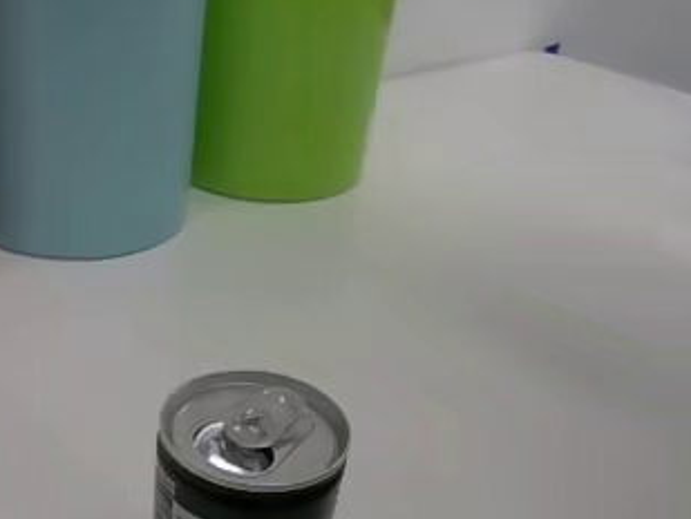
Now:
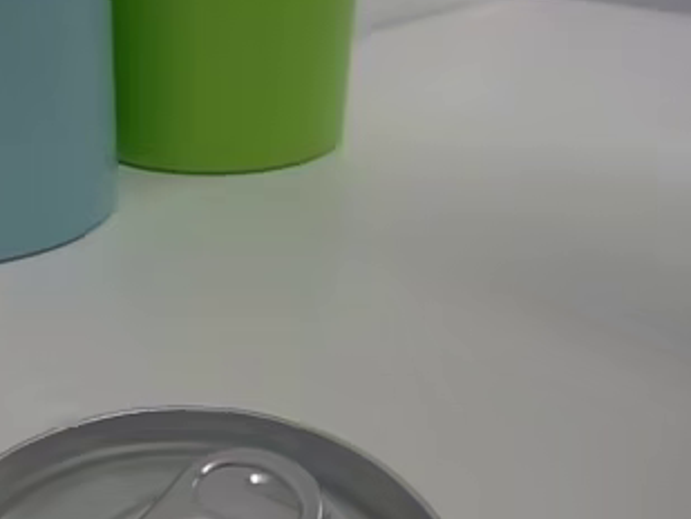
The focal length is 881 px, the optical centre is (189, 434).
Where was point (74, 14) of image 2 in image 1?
[178, 92]
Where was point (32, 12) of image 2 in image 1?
[151, 91]
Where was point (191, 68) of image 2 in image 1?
[253, 123]
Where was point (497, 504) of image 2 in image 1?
[419, 448]
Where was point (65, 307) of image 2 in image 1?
[153, 296]
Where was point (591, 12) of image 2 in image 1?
[589, 73]
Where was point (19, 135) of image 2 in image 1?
[131, 172]
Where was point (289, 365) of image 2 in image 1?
[302, 351]
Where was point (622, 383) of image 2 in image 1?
[518, 383]
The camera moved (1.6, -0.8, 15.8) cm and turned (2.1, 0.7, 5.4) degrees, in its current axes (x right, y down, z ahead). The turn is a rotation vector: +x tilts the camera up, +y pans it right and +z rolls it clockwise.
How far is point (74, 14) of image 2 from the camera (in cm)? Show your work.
Match in image 1: (178, 92)
Lens distortion: small
Without the rotation = (178, 92) rotated by (-2.1, -0.7, -5.4) degrees = (137, 131)
Shift in y = 131 - 14 = 117 px
Pixels from centre = 131 - 434 = -303 px
Depth = (focal length × move down - pixels from centre × move ahead) / shift = (881 × (-0.8) - (-303) × 15.8) / 117 = (-704.8 - (-4787.4)) / 117 = 4082.6 / 117 = 34.9 cm
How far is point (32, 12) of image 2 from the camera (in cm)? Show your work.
Match in image 1: (151, 91)
Lens distortion: small
Without the rotation = (151, 91) rotated by (-2.1, -0.7, -5.4) degrees = (111, 133)
Shift in y = 133 - 12 = 121 px
Pixels from centre = 133 - 434 = -301 px
Depth = (focal length × move down - pixels from centre × move ahead) / shift = (881 × (-0.8) - (-301) × 15.8) / 121 = (-704.8 - (-4755.8)) / 121 = 4051 / 121 = 33.5 cm
